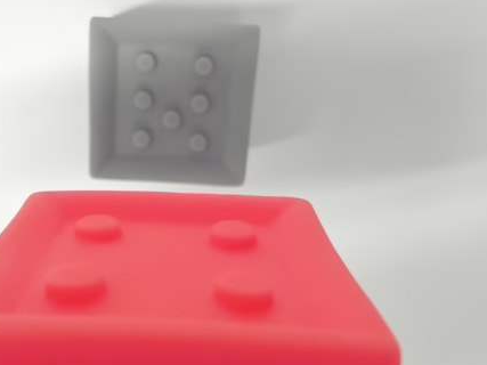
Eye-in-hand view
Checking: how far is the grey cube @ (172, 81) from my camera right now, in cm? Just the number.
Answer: 19.4
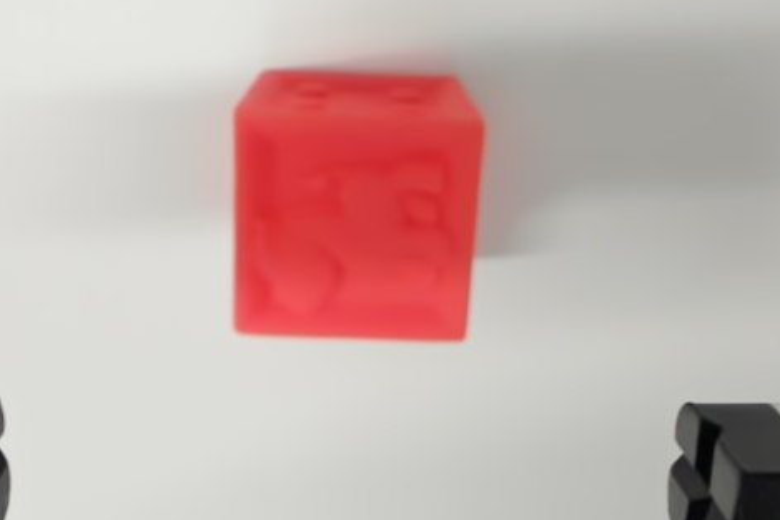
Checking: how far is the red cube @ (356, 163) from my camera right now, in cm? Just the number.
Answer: 18.4
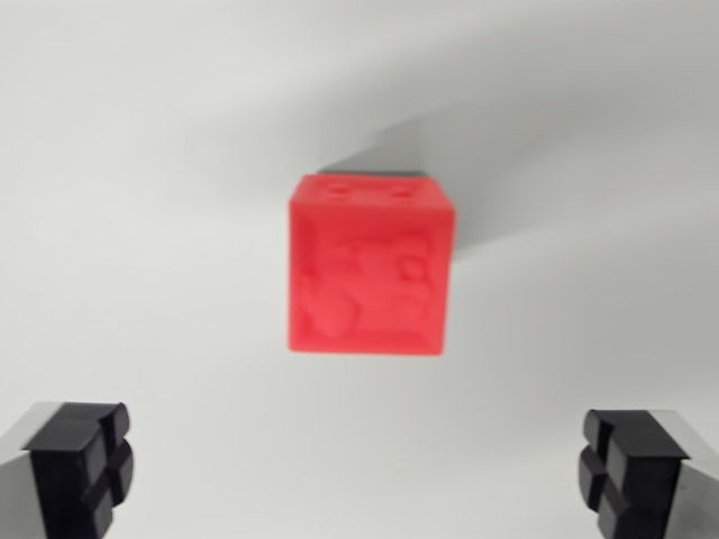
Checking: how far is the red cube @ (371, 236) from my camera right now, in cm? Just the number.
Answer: 18.9
